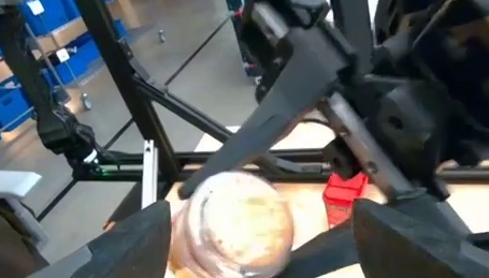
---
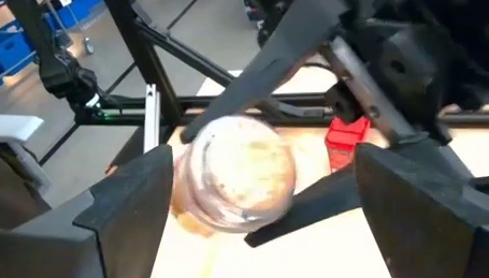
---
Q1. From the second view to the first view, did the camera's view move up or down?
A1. up

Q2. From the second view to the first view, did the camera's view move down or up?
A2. up

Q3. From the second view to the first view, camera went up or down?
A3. up

